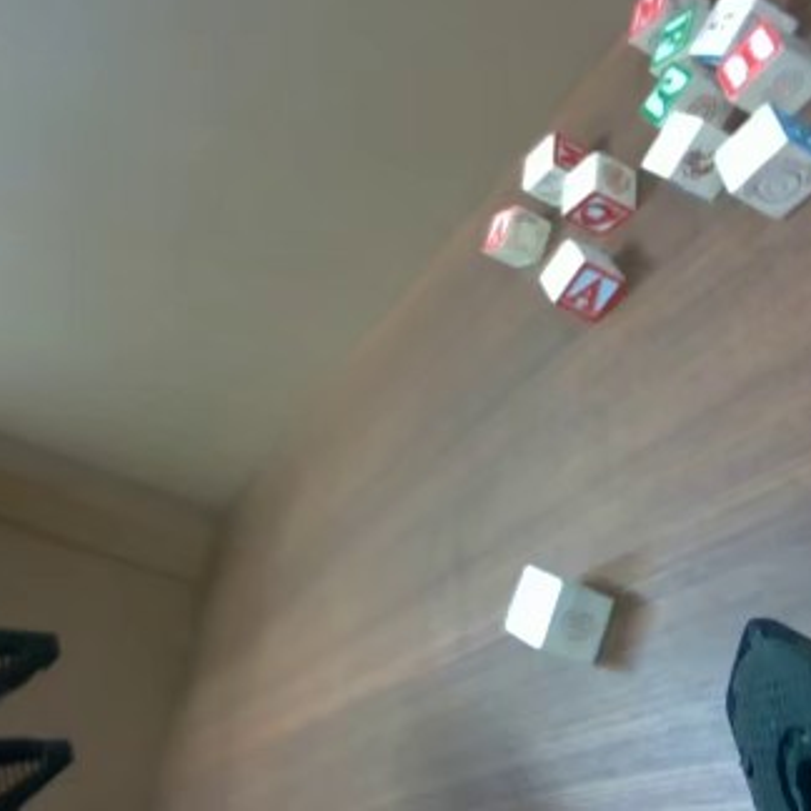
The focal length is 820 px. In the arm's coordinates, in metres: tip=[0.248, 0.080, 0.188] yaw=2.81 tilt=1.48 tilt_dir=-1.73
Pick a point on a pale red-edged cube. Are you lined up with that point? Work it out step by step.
Pale red-edged cube: pixel (584, 284)
Where the gripper would land if it went straight down: right of the picture
Offset right in the picture ~ -0.063 m
Offset up in the picture ~ 0.319 m
Picture right, in the arm's axes = (cos(yaw), sin(yaw)) = (cos(2.81), sin(2.81)) = (-0.946, 0.326)
Picture up, in the arm's axes = (-sin(yaw), cos(yaw)) = (-0.326, -0.946)
Move = offset right * picture right + offset up * picture up = -0.063 * (-0.946, 0.326) + 0.319 * (-0.326, -0.946) = (-0.044, -0.322) m
Goal = tip + move = (0.248, 0.080) + (-0.044, -0.322) = (0.204, -0.242) m
Length of the move = sqrt((-0.044)**2 + (-0.322)**2) = 0.325 m
Lined up (within 0.02 m)? 0.325 >= 0.02, so no
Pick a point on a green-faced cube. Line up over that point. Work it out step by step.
Green-faced cube: pixel (684, 93)
Where the gripper would land if it went straight down: right of the picture
Offset right in the picture ~ 0.038 m (measured parallel to the ground, though from here the point appears left of the landing spot)
Offset up in the picture ~ 0.346 m
Picture right, in the arm's axes = (cos(yaw), sin(yaw)) = (cos(2.81), sin(2.81)) = (-0.946, 0.326)
Picture up, in the arm's axes = (-sin(yaw), cos(yaw)) = (-0.326, -0.946)
Move = offset right * picture right + offset up * picture up = 0.038 * (-0.946, 0.326) + 0.346 * (-0.326, -0.946) = (-0.149, -0.315) m
Goal = tip + move = (0.248, 0.080) + (-0.149, -0.315) = (0.099, -0.235) m
Length of the move = sqrt((-0.149)**2 + (-0.315)**2) = 0.348 m
Lined up already (within 0.02 m)? 0.348 >= 0.02, so no
